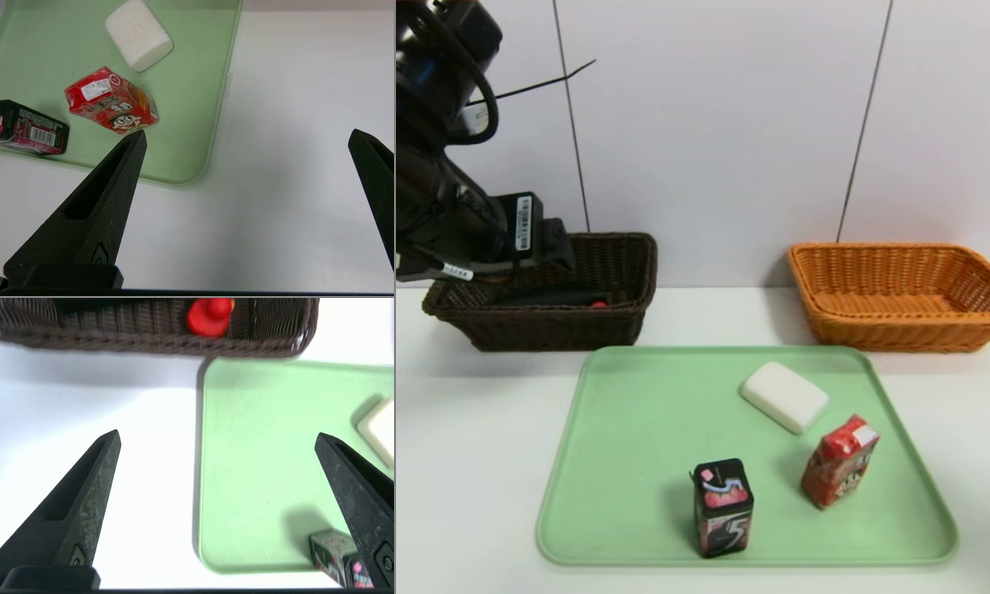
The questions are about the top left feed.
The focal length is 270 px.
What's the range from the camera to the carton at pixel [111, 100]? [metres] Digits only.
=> 0.243
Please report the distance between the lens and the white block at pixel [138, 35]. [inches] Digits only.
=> 12.6
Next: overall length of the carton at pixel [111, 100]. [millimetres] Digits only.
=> 88
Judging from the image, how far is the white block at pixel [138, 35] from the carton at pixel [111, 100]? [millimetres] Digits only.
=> 120
